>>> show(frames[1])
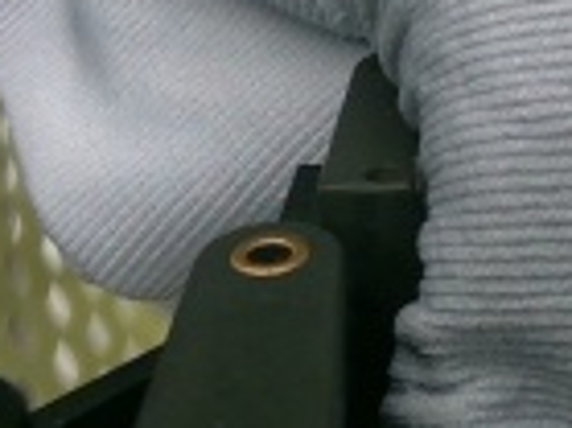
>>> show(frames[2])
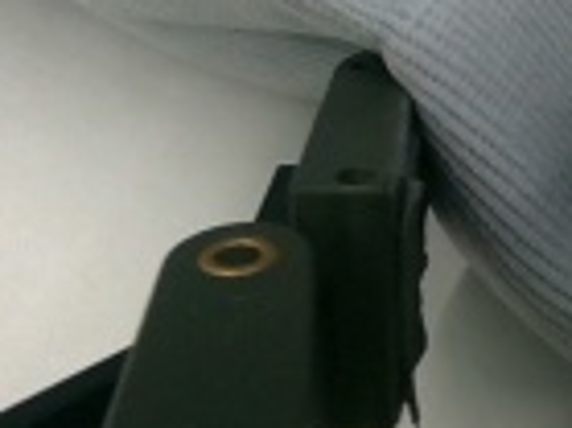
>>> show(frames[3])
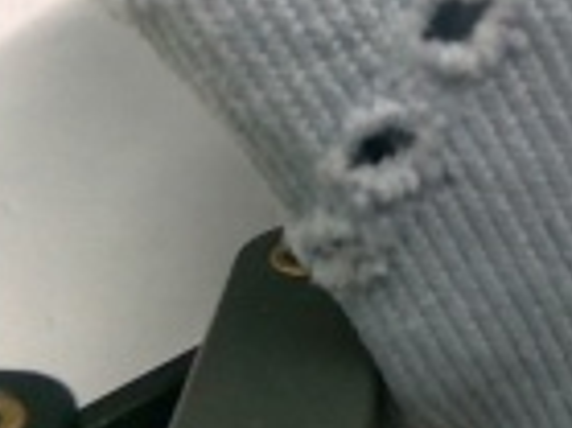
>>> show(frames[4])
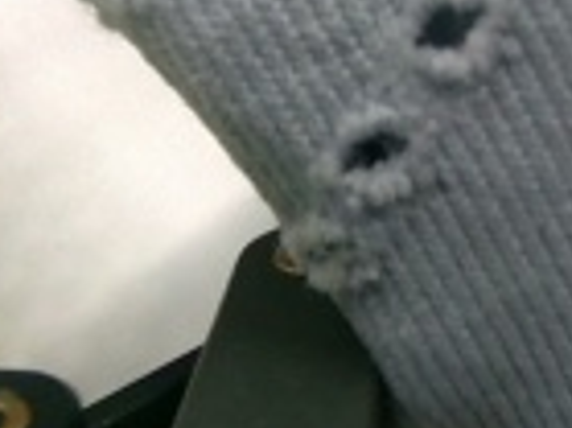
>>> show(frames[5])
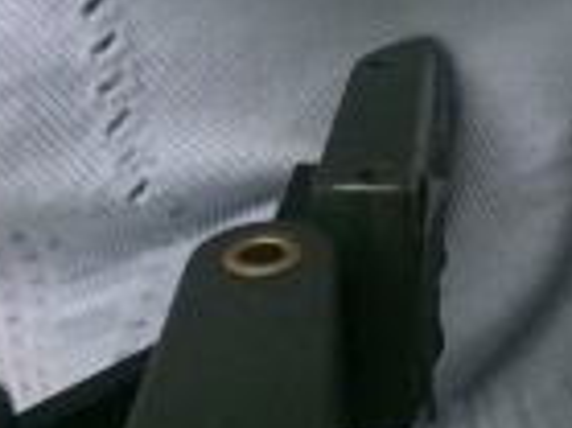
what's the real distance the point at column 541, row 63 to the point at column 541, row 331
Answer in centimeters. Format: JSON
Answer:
{"value_cm": 3.5}
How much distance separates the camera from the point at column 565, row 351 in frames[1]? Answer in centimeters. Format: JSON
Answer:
{"value_cm": 7.4}
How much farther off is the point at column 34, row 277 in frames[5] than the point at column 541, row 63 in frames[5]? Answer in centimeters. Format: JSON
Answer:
{"value_cm": 2.2}
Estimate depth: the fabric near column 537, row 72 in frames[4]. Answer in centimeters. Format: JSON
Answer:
{"value_cm": 5.6}
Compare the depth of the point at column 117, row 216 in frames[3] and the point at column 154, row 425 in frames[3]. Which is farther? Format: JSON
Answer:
{"value": "point at column 117, row 216 in frames[3]"}
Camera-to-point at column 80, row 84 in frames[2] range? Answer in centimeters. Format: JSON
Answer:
{"value_cm": 15.0}
